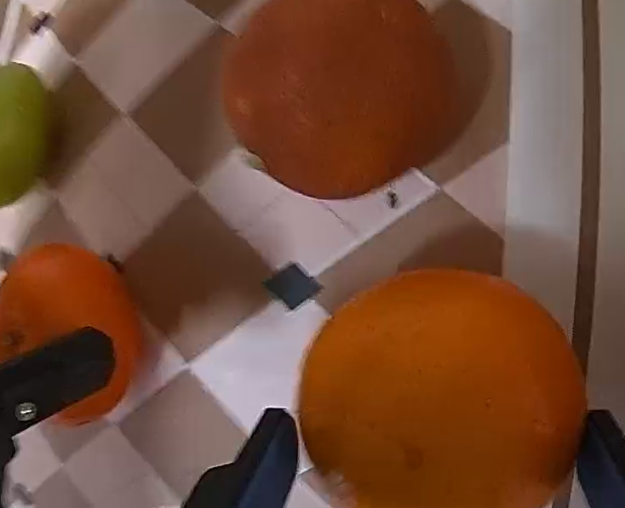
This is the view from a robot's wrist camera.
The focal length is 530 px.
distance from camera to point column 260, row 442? ~10.2 cm
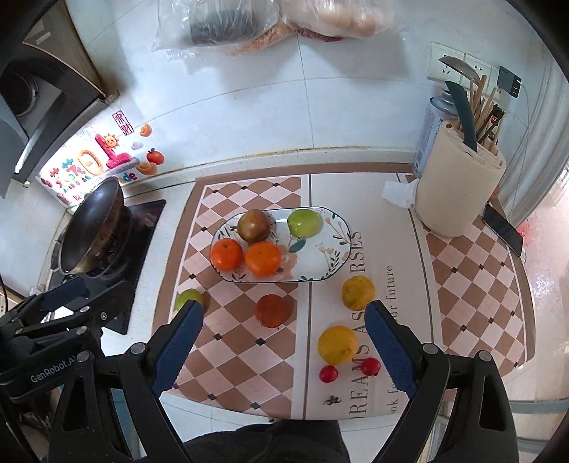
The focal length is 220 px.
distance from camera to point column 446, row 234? ~37.0 cm
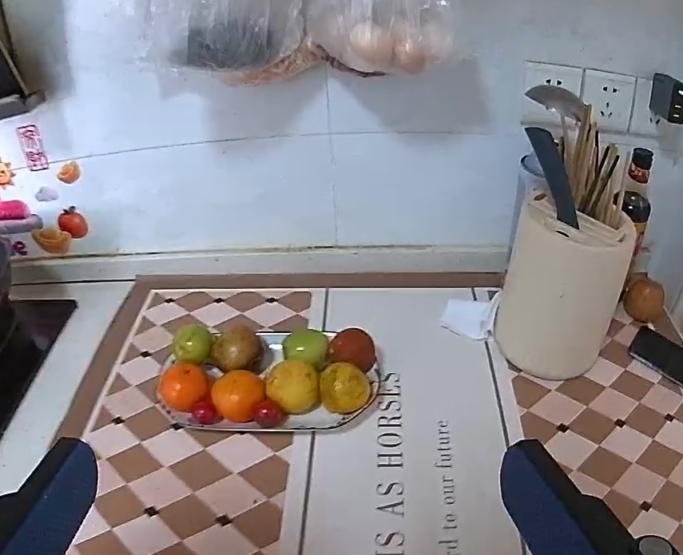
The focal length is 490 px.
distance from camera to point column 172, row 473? ~50.7 cm
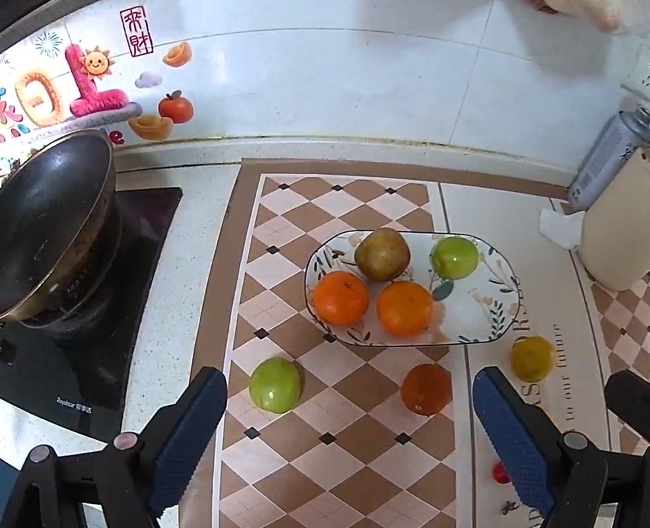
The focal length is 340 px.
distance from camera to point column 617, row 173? ~39.5 cm
